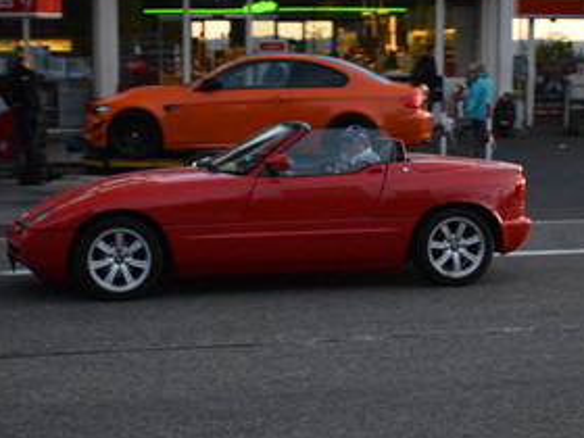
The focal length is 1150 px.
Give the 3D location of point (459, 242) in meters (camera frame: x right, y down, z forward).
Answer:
(1.31, 0.19, 8.96)

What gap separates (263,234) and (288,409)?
303 cm

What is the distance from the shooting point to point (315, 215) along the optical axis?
342 inches

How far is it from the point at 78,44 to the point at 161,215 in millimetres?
17473

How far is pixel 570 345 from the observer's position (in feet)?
23.1

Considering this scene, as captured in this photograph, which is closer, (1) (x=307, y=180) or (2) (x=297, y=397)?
(2) (x=297, y=397)

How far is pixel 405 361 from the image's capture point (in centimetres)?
666

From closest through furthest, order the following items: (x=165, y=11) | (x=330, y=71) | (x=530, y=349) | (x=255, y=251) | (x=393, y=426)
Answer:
(x=393, y=426)
(x=530, y=349)
(x=255, y=251)
(x=330, y=71)
(x=165, y=11)

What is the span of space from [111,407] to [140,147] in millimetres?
11590

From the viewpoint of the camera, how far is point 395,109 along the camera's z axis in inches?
650

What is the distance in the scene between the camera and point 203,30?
25468 mm

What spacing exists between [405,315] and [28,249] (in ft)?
9.13

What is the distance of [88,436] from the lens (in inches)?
209

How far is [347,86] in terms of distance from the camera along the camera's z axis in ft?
54.8

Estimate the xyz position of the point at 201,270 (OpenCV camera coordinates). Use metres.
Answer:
(-0.68, 0.38, 8.61)

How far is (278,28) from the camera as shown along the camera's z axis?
25.6 m

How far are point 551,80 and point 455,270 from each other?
2159 cm

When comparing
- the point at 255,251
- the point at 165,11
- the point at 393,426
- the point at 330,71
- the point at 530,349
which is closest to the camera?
the point at 393,426

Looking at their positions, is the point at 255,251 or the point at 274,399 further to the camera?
the point at 255,251

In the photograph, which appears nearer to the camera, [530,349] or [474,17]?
[530,349]

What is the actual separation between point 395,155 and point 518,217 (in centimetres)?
110

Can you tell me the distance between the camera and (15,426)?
547 cm

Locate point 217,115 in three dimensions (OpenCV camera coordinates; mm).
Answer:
(-1080, -1509, 16898)
